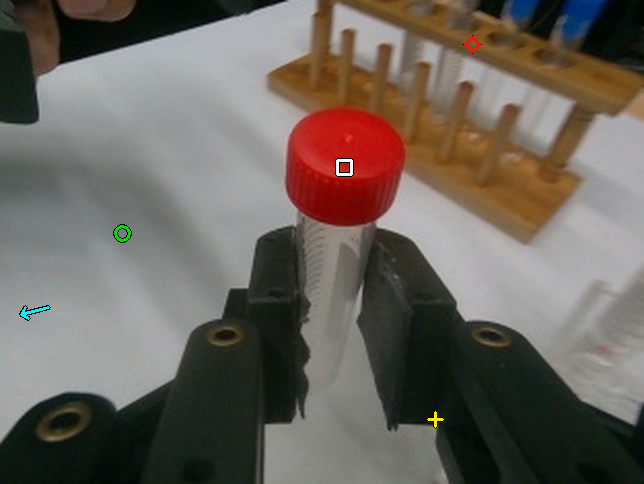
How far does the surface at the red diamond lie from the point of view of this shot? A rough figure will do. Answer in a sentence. The camera is separated from the surface at the red diamond by 0.28m.
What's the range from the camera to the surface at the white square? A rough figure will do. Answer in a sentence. Along the camera's viewing axis, the surface at the white square is 0.06m out.
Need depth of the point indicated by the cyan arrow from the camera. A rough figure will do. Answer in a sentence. The point indicated by the cyan arrow is at a depth of 0.23m.
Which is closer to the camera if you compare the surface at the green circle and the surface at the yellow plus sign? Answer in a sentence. Of the surface at the yellow plus sign and the surface at the green circle, the one nearer the lens is the surface at the yellow plus sign.
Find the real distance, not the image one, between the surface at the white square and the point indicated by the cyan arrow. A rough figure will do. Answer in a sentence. Measured point to point, the surface at the white square and the point indicated by the cyan arrow are 0.24m apart.
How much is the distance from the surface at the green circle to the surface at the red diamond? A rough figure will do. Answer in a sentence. The surface at the green circle and the surface at the red diamond are 0.24m apart.
